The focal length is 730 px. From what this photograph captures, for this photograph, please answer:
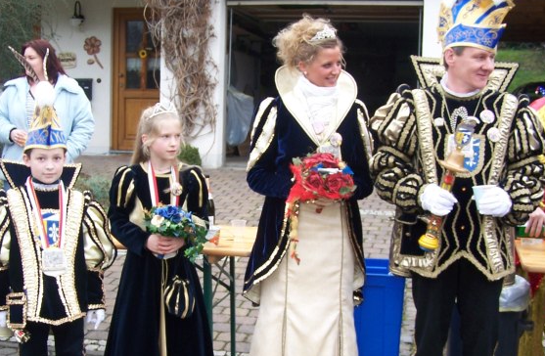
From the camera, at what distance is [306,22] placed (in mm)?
3643

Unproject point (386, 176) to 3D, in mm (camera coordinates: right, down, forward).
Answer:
(540, -7, 3515)

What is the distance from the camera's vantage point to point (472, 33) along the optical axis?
3.37m

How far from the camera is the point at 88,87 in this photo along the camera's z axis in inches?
569

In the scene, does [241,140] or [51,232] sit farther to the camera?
[241,140]

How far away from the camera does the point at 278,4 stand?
13064 millimetres

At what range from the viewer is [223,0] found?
1287 centimetres

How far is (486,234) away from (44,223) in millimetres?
2130

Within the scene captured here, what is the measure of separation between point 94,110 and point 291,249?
38.4ft

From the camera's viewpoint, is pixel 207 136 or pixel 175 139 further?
pixel 207 136

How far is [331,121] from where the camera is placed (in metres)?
3.66

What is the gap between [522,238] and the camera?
13.9 ft

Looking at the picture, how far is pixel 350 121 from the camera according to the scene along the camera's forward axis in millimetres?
3709

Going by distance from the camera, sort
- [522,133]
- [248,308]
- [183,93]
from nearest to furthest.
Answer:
[522,133]
[248,308]
[183,93]

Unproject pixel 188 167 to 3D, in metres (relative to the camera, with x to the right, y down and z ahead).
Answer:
(-0.44, -0.05, 3.79)

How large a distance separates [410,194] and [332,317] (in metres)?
0.75

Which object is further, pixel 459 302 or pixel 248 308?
pixel 248 308

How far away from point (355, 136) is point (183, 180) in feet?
2.95

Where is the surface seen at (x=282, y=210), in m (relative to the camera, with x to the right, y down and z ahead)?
(0.05, 0.17, 3.70)

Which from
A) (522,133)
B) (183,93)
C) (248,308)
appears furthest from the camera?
(183,93)

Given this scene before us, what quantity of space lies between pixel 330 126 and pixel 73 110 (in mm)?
2158

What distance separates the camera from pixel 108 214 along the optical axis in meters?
3.85

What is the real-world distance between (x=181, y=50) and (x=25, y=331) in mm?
9803
